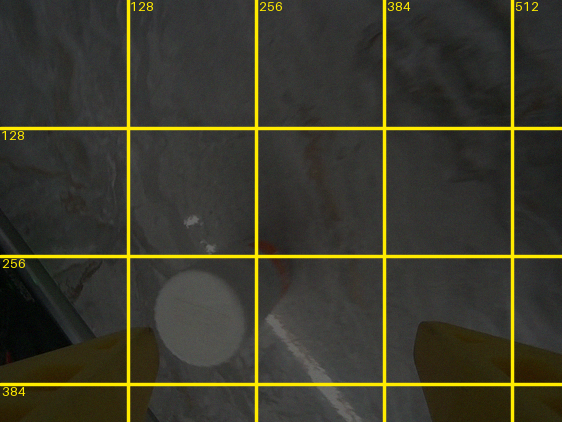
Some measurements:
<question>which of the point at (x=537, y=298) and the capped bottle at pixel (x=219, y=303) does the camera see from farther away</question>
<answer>point at (x=537, y=298)</answer>
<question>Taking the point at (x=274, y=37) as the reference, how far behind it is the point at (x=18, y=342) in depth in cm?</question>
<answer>4.6</answer>
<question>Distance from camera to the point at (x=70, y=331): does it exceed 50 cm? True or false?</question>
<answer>false</answer>
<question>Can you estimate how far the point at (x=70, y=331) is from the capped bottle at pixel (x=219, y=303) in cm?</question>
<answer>18.4</answer>
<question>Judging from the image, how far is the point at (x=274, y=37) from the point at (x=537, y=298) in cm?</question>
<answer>21.0</answer>
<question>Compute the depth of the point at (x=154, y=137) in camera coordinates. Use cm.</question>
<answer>22.7</answer>
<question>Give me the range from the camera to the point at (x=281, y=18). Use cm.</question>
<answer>20.5</answer>
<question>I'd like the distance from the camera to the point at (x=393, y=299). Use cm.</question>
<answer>19.9</answer>
